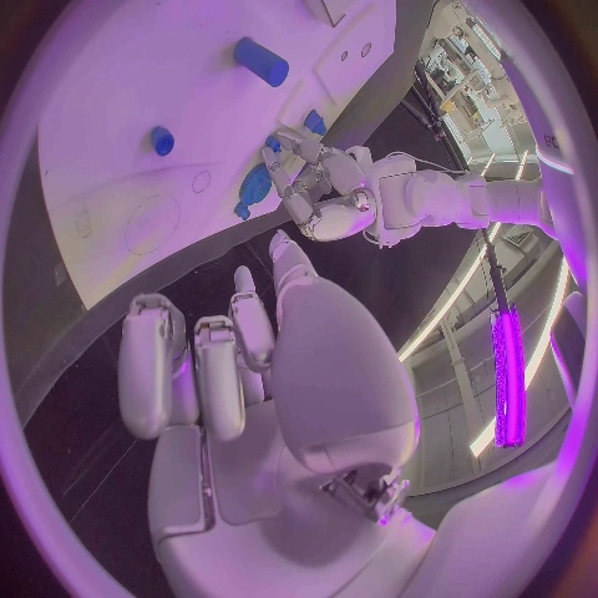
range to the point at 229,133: 13 centimeters
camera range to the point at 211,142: 12 centimeters
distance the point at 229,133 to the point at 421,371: 332 centimeters
